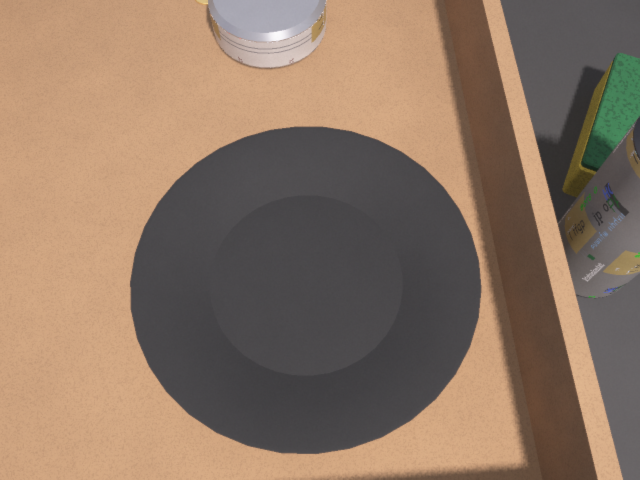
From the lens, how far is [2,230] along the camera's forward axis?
40.1cm

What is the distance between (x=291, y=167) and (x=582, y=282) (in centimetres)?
19.2

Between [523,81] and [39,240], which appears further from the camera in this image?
[523,81]

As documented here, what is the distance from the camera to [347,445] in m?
0.326

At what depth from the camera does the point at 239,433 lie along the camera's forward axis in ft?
1.082

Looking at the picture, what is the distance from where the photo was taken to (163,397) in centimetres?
35.6

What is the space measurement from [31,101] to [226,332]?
229 millimetres

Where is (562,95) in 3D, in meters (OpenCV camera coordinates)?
(0.175, -0.104, 0.448)

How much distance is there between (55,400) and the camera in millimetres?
355

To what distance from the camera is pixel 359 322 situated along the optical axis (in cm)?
37.0

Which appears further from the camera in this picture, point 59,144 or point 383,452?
point 59,144

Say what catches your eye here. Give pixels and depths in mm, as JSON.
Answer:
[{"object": "plate", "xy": [305, 290], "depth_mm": 378}]

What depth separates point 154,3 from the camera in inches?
19.05

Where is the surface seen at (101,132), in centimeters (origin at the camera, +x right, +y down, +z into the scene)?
(-15.2, -7.5, 43.3)

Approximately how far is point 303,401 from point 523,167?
17.6cm

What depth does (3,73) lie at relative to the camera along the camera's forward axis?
0.455 m

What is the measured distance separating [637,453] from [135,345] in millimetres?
292

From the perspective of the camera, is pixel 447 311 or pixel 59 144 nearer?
pixel 447 311
